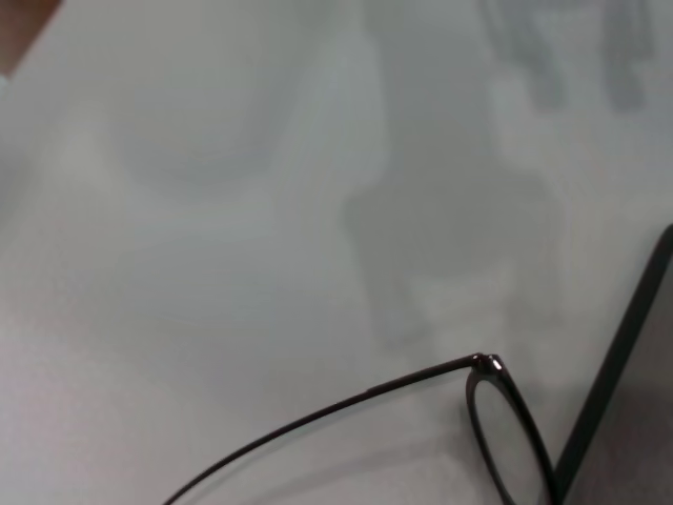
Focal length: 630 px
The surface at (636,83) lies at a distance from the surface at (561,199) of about 7 centimeters.
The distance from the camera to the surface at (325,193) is 29 centimeters.
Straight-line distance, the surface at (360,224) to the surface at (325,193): 2 centimeters.
